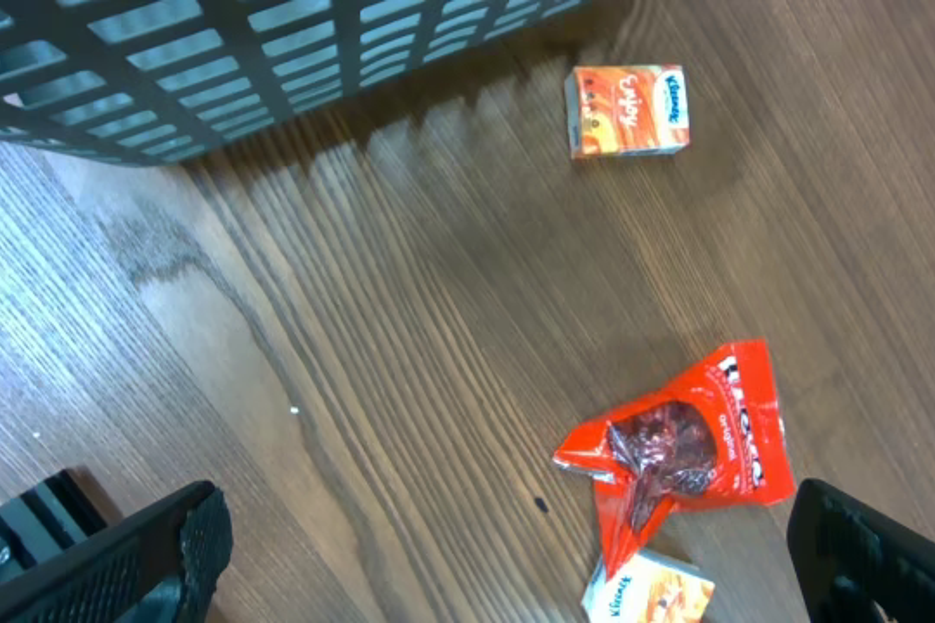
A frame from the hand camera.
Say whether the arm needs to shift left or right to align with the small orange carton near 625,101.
Right, I think.
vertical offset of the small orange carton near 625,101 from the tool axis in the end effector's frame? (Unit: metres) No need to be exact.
For the arm to point straight at the small orange carton near 625,101, its up/down shift in the gripper's frame is 0.04 m up.
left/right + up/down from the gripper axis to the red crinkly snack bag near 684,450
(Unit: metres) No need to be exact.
Aligning the claw with the red crinkly snack bag near 684,450 in gripper coordinates takes 0.11 m to the right and 0.15 m down.
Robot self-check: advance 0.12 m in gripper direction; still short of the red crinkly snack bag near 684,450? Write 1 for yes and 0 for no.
1
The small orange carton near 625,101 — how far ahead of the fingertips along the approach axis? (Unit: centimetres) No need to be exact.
30 cm along the approach axis.
